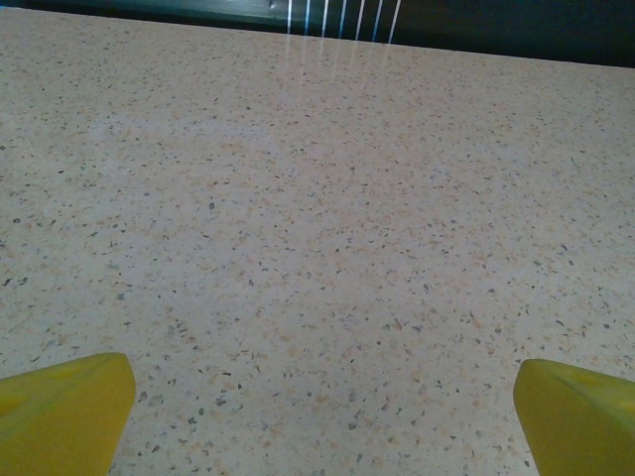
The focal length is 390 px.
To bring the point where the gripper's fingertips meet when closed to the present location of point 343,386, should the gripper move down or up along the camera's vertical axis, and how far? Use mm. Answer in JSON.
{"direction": "down", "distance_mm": 29}

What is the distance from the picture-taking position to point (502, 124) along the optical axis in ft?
1.042

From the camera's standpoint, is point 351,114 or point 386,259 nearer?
point 386,259

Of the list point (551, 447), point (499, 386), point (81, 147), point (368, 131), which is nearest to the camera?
point (551, 447)

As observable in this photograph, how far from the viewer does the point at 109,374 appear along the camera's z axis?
0.085 meters

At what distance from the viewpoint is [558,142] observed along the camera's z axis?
1.013 ft

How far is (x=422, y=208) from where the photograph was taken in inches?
9.45

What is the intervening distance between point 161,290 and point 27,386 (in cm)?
11.1

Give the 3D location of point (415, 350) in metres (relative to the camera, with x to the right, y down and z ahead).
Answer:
(0.045, 0.052, 0.177)

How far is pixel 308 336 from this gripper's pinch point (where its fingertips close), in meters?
0.084

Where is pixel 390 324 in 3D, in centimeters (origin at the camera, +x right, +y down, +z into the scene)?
(3.5, 4.2, 18.5)

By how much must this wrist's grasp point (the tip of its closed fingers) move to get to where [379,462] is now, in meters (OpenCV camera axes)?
(0.022, 0.051, 0.052)

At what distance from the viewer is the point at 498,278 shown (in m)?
0.211

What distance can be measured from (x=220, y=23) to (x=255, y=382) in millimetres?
378

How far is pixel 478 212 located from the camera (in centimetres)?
24.3

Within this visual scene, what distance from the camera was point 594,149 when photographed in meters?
0.308

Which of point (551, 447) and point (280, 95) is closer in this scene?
point (551, 447)

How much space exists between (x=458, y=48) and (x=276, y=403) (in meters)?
0.433

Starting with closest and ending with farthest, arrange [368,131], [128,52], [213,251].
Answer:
[213,251] < [368,131] < [128,52]

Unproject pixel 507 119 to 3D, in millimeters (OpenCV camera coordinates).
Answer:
(160, -100, 323)

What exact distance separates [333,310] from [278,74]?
0.753 feet

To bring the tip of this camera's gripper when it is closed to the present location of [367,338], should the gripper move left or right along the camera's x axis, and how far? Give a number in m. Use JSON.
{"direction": "right", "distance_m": 0.022}

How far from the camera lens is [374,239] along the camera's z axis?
21.9cm

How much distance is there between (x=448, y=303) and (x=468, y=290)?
16mm

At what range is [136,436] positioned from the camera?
14.2 cm

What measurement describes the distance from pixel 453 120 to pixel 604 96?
18.7cm

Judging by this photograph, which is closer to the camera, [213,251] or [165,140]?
[213,251]
